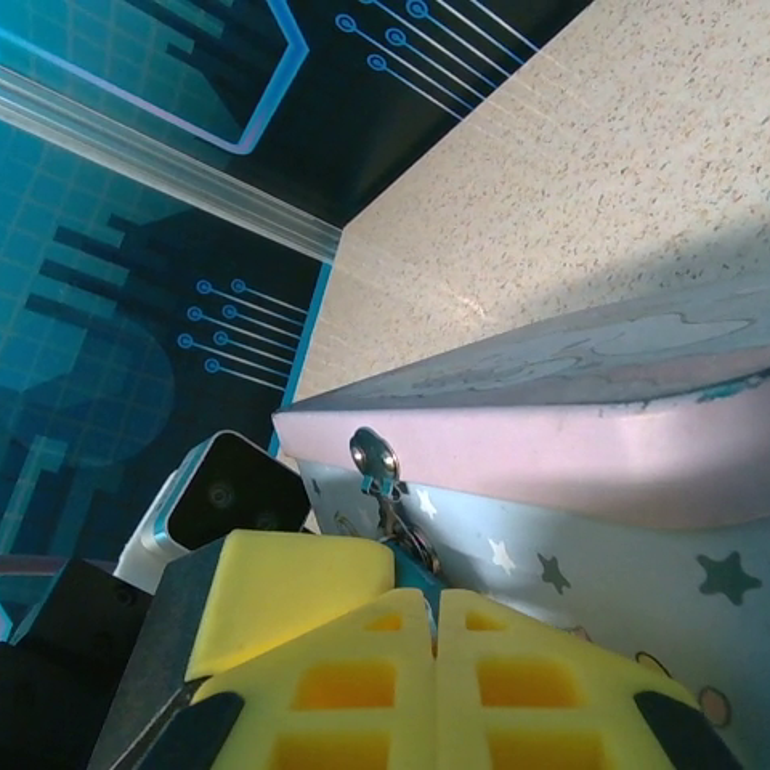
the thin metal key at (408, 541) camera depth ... 136 mm
